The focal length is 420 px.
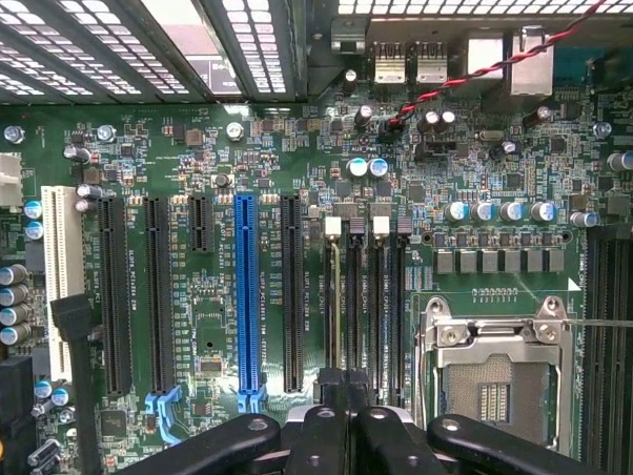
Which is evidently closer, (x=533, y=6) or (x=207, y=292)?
(x=533, y=6)

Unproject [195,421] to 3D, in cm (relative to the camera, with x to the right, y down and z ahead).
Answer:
(-5.8, 8.8, 19.6)

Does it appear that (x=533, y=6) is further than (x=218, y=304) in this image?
No

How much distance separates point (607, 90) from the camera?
0.19m

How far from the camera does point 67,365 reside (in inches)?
7.11

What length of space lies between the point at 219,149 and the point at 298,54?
0.07 meters

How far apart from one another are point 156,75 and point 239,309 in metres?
0.10

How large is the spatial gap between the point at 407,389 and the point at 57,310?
0.16m

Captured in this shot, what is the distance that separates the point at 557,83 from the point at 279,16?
0.473ft

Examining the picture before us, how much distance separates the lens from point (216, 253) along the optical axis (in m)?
0.19

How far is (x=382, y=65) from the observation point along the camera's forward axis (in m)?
0.17

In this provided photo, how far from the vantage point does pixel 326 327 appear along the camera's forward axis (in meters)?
0.19

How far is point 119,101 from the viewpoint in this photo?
184 mm

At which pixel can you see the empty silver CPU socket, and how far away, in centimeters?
(493, 368), 19.3 centimeters

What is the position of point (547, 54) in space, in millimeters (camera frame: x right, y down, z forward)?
(91, -72, 161)

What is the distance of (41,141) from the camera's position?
18.9 centimetres

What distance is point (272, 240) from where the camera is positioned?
19.2 cm

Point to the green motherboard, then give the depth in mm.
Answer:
(216, 248), 192 mm
